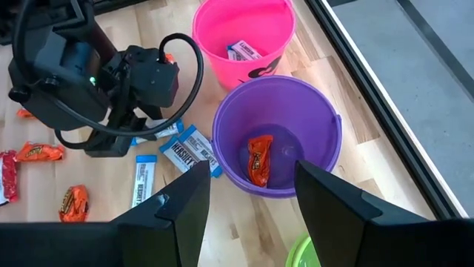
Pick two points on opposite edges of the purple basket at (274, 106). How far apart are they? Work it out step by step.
Physical span ≈ 14.8 cm
Opposite edges: (224, 170), (326, 99)
Span in pixels = √((326 − 224)² + (170 − 99)²) = 124 px
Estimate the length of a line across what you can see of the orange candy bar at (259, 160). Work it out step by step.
Physical span ≈ 3.1 cm
Opposite edges: (249, 160), (269, 160)
Span in pixels = 269 − 249 = 20 px
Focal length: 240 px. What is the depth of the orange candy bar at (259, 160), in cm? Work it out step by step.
Distance from the camera = focal length × physical span ÷ span in pixels = 240 × 3.1 ÷ 20 = 37.2 cm
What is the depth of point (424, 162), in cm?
34.7
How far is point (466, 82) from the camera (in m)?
1.325
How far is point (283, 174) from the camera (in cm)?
37.0
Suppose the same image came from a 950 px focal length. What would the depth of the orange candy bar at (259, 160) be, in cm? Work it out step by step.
Distance from the camera = focal length × physical span ÷ span in pixels = 950 × 3.1 ÷ 20 = 147.2 cm
